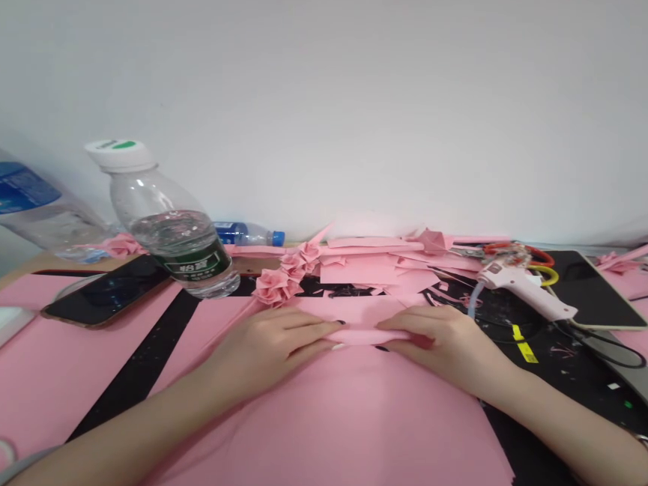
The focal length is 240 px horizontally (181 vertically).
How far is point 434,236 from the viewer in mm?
323

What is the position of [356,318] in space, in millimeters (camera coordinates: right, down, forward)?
(40, 125, 284)

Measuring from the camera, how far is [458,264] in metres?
0.350

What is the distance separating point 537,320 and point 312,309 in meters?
0.290

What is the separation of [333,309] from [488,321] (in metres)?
0.199

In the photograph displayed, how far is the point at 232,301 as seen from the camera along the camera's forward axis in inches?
12.39

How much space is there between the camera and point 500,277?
11.43 inches

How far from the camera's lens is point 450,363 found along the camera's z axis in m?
0.184

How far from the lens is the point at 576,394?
21.2cm

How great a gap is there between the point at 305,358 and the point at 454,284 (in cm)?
24.4

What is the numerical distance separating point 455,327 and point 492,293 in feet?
0.614

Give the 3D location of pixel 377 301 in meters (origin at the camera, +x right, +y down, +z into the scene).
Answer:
(0.071, 0.104, 0.304)

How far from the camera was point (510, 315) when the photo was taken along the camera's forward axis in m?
0.290

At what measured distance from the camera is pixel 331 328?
234 mm

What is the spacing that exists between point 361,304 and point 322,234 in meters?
0.141

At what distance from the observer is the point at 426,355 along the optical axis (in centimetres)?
20.5

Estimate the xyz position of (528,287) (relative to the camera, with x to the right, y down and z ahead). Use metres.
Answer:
(0.260, 0.076, 0.277)

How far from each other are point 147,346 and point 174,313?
4.8 centimetres
